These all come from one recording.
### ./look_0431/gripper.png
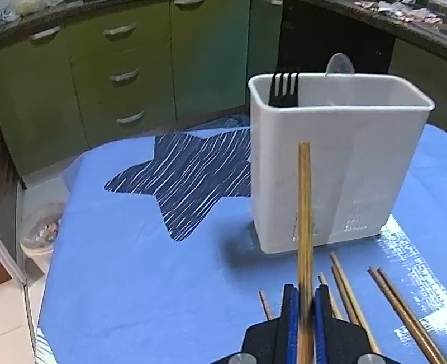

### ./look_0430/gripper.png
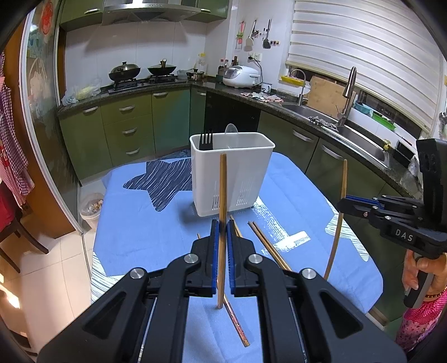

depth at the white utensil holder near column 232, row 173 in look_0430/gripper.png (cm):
30
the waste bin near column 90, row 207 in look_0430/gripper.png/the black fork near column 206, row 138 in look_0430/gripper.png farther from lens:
waste bin
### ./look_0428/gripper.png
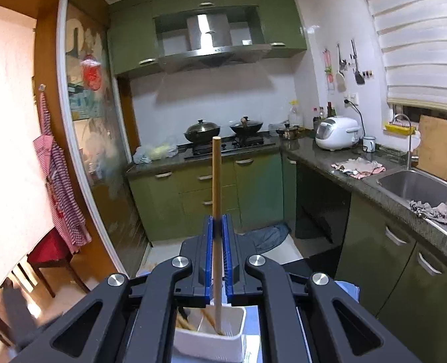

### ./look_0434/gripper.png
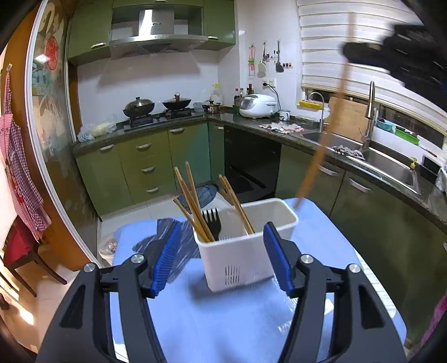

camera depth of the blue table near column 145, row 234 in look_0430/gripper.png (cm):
30
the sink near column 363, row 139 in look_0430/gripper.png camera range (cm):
78
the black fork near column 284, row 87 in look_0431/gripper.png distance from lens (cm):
27
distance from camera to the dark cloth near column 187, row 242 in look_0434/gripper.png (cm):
39
